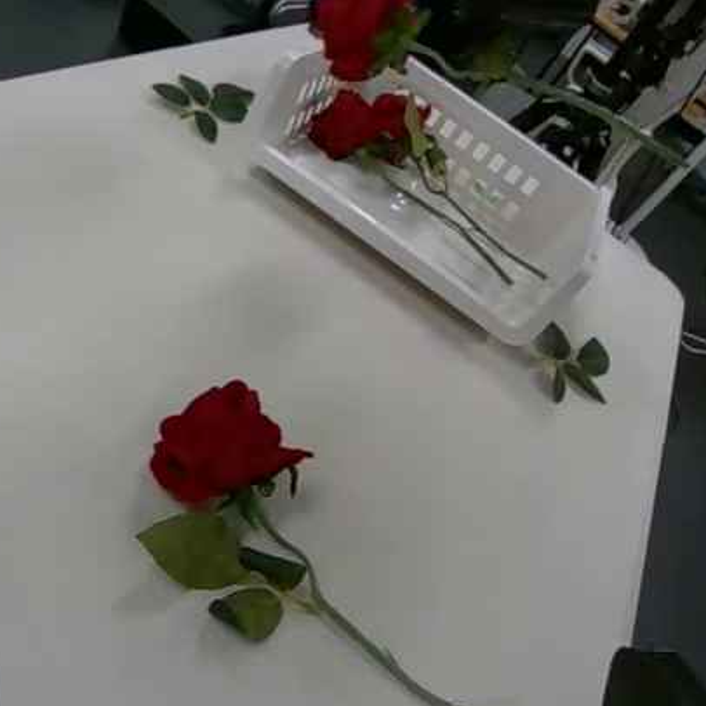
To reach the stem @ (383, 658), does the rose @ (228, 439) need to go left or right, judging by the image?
Right
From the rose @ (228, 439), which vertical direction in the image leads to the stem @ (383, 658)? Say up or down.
Down
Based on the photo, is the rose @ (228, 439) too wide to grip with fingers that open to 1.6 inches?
Yes
